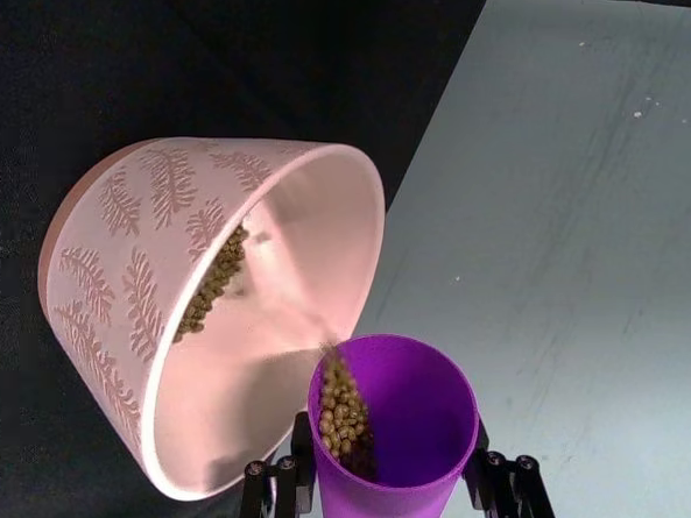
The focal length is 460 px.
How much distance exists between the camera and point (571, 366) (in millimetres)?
629

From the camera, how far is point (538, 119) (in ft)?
2.31

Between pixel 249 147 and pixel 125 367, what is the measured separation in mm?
75

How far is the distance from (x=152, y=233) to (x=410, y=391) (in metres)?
0.10

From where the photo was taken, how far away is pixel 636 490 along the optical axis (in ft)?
1.90

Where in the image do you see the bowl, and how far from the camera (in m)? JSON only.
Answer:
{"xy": [114, 284], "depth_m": 0.128}

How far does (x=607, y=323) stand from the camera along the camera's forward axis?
0.62m

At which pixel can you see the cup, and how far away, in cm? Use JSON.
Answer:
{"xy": [393, 426], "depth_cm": 17.0}

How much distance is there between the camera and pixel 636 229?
63.2 cm

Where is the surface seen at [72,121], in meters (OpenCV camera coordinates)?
(-0.088, -0.044, 0.148)

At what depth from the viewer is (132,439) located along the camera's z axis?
12.6 centimetres

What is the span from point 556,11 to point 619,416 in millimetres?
625

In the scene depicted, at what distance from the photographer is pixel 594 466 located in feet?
1.96

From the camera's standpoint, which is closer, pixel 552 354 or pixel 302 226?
pixel 302 226

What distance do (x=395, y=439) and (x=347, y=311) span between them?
7.6 cm

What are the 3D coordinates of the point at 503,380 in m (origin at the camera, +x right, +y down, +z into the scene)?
(0.228, 0.175, 0.654)

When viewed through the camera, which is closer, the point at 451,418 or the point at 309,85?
the point at 451,418

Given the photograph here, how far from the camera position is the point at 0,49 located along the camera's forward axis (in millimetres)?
122

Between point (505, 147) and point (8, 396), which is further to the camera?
point (505, 147)
